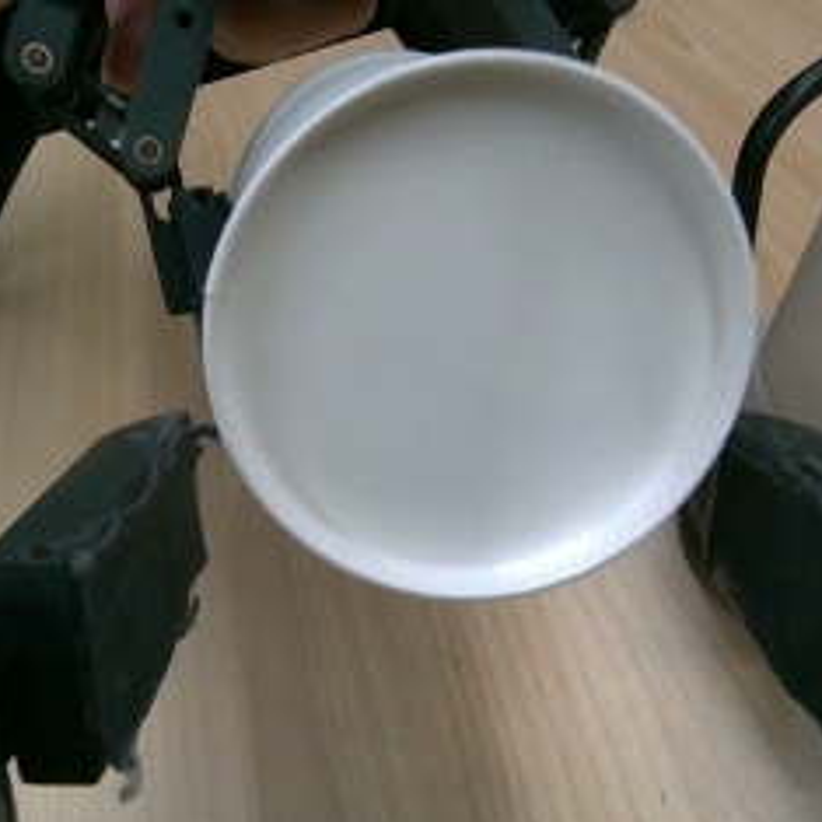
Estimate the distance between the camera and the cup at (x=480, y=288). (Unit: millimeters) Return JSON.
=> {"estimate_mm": 83}
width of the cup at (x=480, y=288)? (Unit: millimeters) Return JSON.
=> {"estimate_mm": 58}
